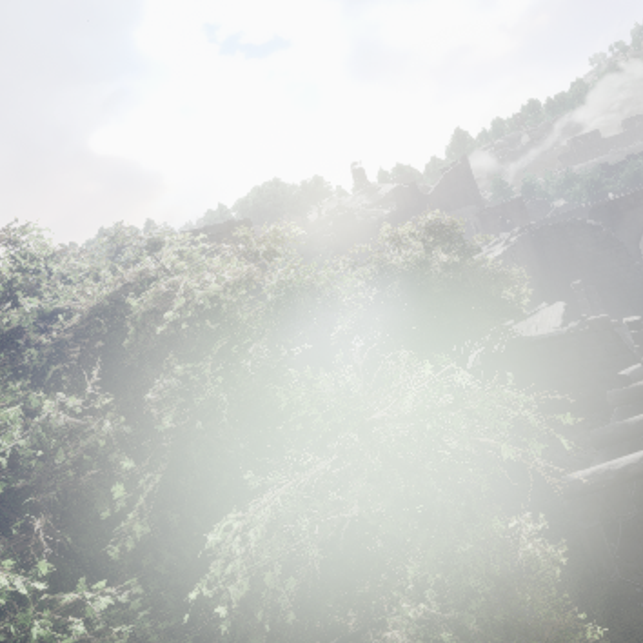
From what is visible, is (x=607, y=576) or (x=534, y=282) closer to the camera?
(x=607, y=576)

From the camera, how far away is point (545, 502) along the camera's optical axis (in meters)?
14.6

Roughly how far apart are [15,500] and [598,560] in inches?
397

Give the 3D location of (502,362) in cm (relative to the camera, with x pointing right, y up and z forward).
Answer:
(624, -128, 1997)

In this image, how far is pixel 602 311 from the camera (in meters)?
33.4

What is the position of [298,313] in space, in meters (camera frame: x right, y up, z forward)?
(-0.16, 0.09, 4.26)

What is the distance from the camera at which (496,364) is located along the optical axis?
20.1m

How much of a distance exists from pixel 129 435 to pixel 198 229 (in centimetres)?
1647

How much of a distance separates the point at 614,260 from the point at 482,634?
34.7 meters

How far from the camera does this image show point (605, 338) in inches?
707

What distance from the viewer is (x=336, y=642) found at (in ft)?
17.3

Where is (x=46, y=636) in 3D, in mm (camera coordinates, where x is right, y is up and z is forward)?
(-1466, -1661, 3366)

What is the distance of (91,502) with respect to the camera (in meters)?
6.26

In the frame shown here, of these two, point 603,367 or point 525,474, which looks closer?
point 525,474

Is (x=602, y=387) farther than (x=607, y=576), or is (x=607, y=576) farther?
(x=602, y=387)

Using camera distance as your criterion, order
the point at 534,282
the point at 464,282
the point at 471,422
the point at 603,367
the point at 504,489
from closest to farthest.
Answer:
the point at 471,422 → the point at 504,489 → the point at 464,282 → the point at 603,367 → the point at 534,282

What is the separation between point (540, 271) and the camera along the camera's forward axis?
36183mm

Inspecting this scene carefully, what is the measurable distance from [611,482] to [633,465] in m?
0.51

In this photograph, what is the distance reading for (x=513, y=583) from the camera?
576cm

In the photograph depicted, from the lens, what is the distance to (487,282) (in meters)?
17.5

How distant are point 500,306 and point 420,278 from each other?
2.79 m

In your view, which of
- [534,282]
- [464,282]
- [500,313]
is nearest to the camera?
[464,282]

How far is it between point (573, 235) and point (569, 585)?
28797 millimetres
